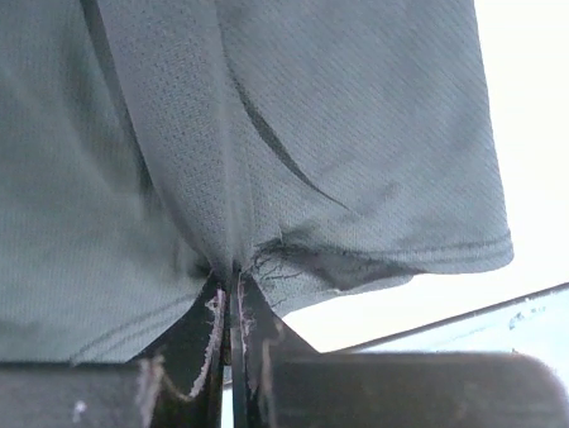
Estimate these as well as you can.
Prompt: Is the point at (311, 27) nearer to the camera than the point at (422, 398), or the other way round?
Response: The point at (422, 398).

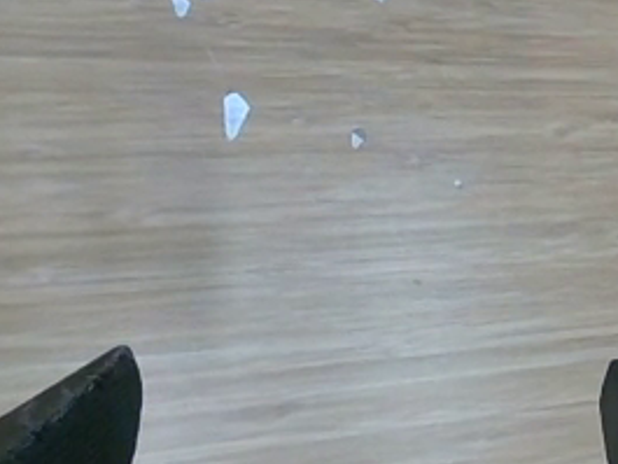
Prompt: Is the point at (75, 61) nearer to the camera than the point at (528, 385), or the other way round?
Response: The point at (75, 61).

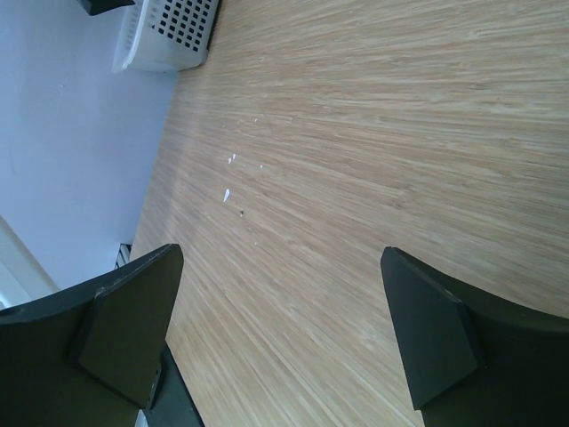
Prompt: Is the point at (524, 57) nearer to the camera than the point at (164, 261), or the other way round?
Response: The point at (164, 261).

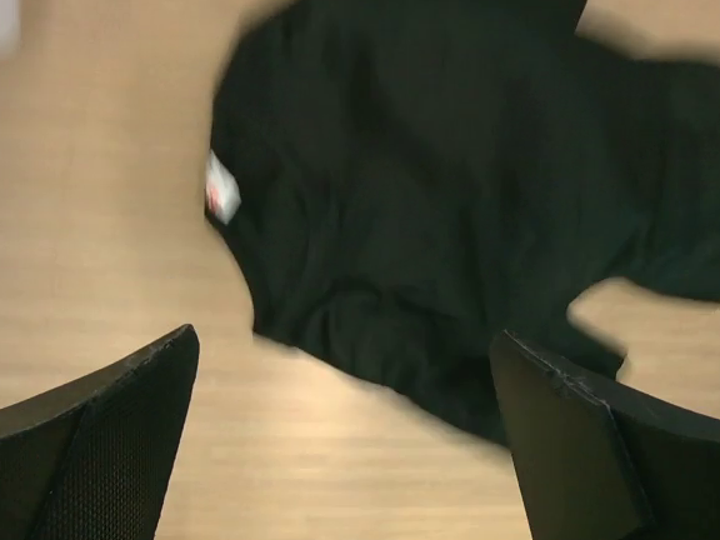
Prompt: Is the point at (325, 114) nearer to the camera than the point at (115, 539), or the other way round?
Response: The point at (115, 539).

